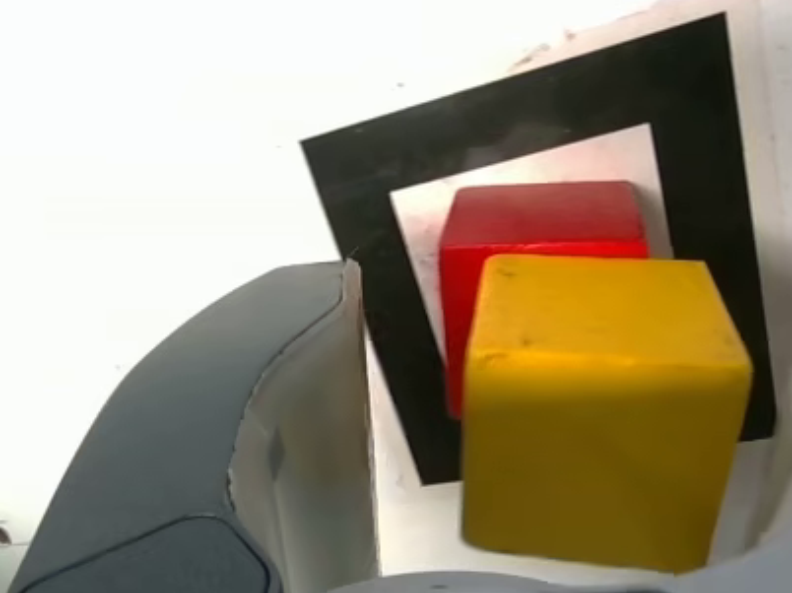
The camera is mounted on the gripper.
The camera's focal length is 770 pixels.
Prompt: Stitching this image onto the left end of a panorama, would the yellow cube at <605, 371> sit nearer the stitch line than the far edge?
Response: yes

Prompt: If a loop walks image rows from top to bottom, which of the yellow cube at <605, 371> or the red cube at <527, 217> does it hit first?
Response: the red cube

